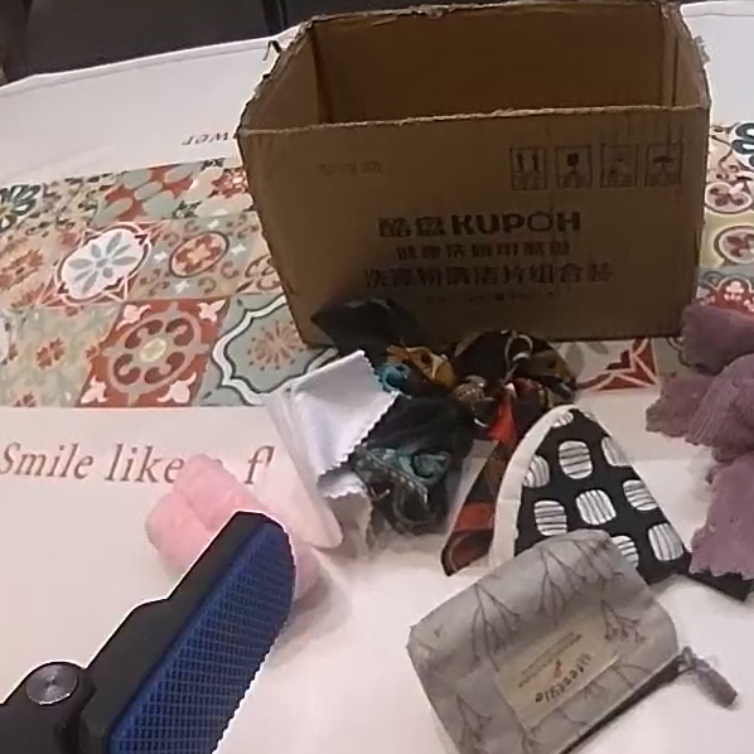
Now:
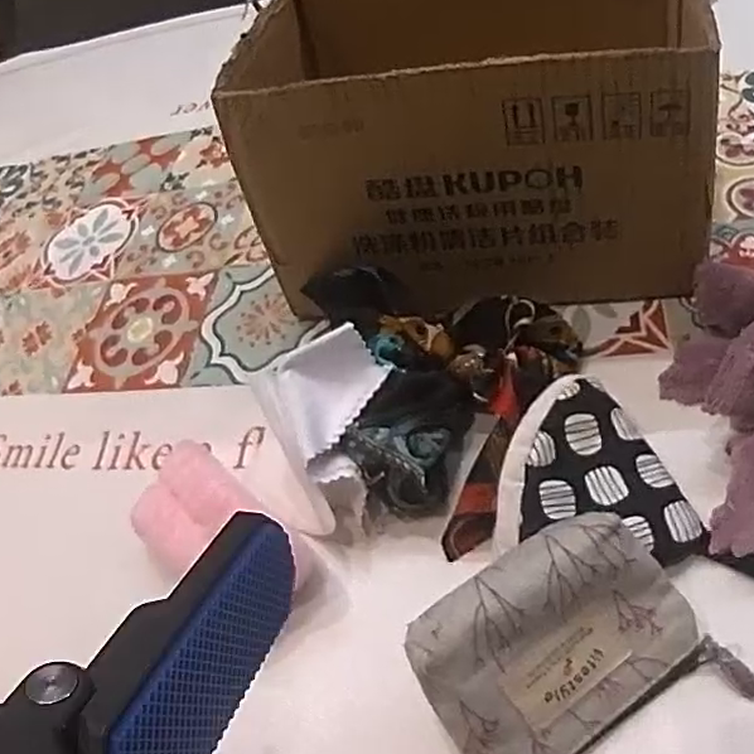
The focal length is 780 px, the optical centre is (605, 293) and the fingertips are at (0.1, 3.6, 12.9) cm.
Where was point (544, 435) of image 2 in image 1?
[539, 459]
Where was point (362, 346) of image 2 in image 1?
[370, 372]
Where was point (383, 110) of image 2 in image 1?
[398, 153]
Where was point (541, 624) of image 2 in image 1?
[534, 628]
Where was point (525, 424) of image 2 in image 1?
[521, 448]
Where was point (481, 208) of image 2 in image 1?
[485, 248]
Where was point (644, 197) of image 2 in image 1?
[638, 242]
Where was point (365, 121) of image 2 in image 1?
[380, 163]
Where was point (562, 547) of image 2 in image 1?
[556, 559]
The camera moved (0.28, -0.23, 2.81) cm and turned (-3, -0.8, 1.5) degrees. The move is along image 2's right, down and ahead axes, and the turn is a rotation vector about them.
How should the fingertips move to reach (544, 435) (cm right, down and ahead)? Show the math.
Match in image 1: (539, 459)
Lens distortion: small
Corrected for the turn = (539, 459) rotated by (3, 0.8, -1.5) degrees = (554, 418)
Parallax in y = 418 − 435 = -17 px
Pixels from centre = 418 − 293 = 125 px
Depth = (focal length × move down − pixels from centre × move ahead) ÷ parallax = (780 × (-0.23) − 125 × 2.81) ÷ (-17) = (-179.4 − 351.25) ÷ (-17) = -530.65 ÷ (-17) = 31.2 cm
Right of the camera = (x − centre x) × depth ÷ focal length = (544 − 605) × 31.2 ÷ 780 = -2.4 cm
Down from the camera = (y − centre y) × depth ÷ focal length = (435 − 293) × 31.2 ÷ 780 = 5.7 cm
Offset = (right, down, depth) − fingertips = (-2.4, 5.7, 31.2) − (0.1, 3.6, 12.9) = (-2.5, 2.1, 18.3) cm
If I closed now, would that point be between the fingertips? no
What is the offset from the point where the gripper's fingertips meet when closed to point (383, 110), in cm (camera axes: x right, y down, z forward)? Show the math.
Match in image 1: (398, 153)
Lens distortion: too large to triangulate
Depth by eye ≈ 33.1 cm
Right of the camera ≈ -9.9 cm
Down from the camera ≈ -8.2 cm
Offset = (right, down, depth) − fingertips = (-9.9, -8.2, 33.1) − (0.1, 3.6, 12.9) = (-10.0, -11.8, 20.2) cm
If I closed now, would that point be between the fingertips? no
